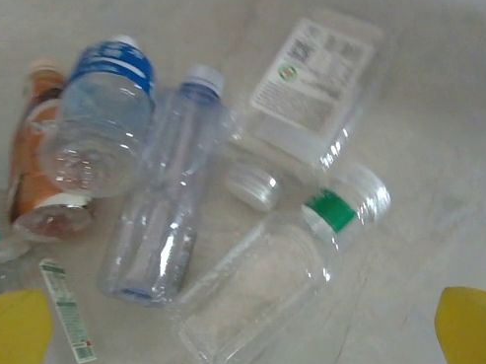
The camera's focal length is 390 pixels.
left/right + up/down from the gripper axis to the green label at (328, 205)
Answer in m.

Go 0.057 metres to the right and 0.061 metres down.

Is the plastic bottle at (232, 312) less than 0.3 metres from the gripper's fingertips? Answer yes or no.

Yes

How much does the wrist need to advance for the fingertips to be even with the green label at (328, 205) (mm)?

Roughly 144 millimetres ahead of the tips.

